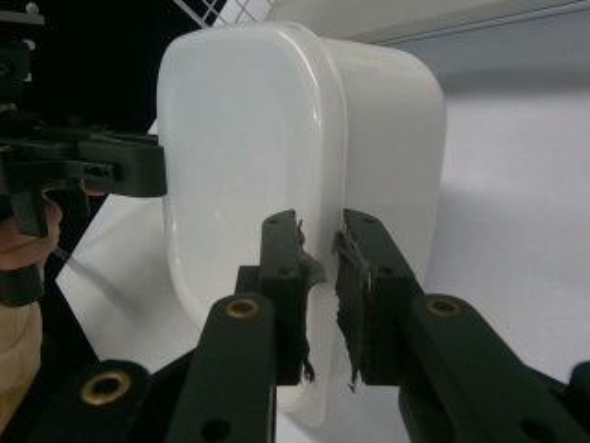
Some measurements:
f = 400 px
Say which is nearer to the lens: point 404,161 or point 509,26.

point 404,161

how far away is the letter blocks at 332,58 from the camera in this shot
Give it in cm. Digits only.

letter blocks not visible

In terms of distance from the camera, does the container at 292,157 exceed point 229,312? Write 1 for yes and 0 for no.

1

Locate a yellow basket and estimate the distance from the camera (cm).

yellow basket not found

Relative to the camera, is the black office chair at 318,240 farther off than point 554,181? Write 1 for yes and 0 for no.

black office chair not found

